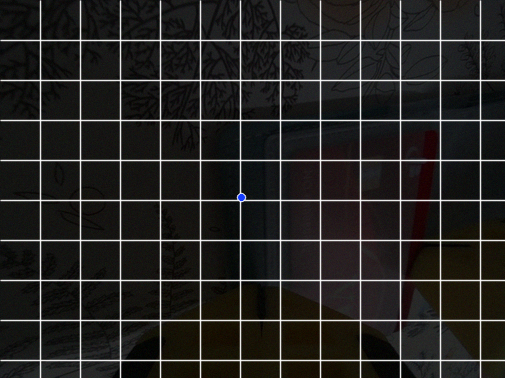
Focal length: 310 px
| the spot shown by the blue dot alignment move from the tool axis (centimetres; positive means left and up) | [1, 3] |
